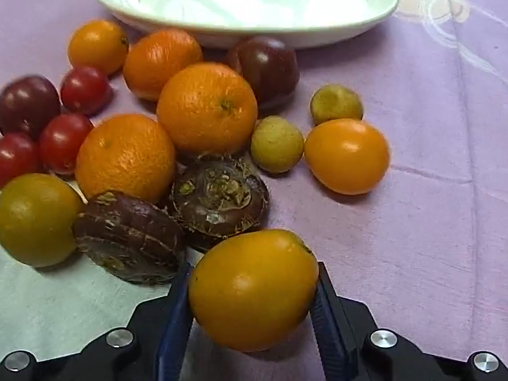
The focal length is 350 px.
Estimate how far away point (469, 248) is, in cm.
14.9
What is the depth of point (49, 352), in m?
0.112
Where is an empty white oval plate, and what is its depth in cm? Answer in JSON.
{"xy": [372, 20], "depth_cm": 19.9}
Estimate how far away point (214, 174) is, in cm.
14.2
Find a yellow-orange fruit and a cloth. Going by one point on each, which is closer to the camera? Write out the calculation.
Yellow-orange fruit: pixel (253, 290), depth ~ 9.6 cm
Cloth: pixel (23, 309), depth ~ 12.1 cm
Depths: 9.6 < 12.1
Closer: yellow-orange fruit
